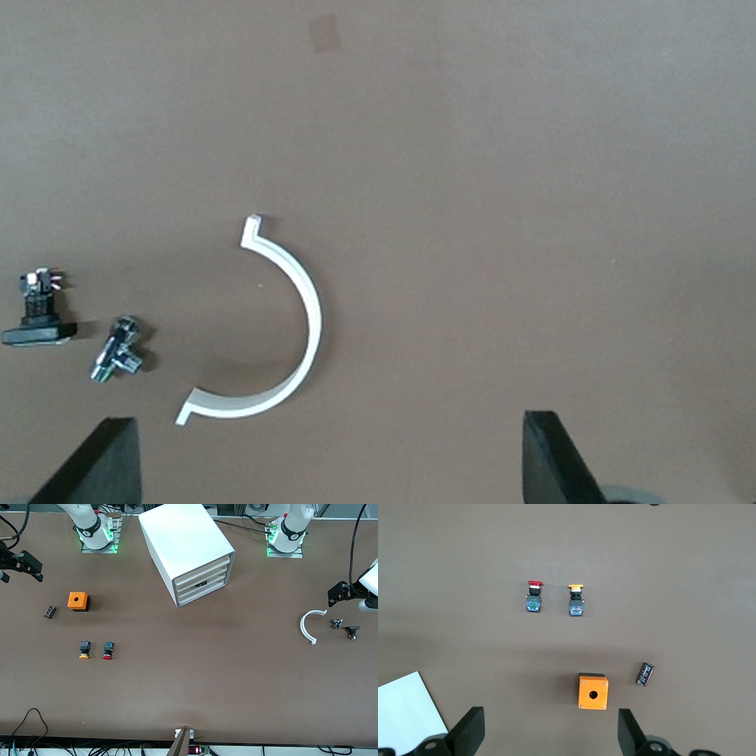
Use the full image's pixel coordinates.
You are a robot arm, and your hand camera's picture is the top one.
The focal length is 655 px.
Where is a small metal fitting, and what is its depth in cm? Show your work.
Position in the image: (118, 351)
Endpoints: (105, 345), (143, 362)
Size in the image = √((143 − 105)² + (362 − 345)²) = 42 px
Physical size ≈ 3.7 cm
Depth = focal length × physical size / size in the image = 655 × 3.7 / 42 = 57.7 cm
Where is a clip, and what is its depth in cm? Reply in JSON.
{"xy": [313, 317], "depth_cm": 56.1}
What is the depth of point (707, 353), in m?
0.563
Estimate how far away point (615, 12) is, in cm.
54.1
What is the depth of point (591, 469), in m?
0.575
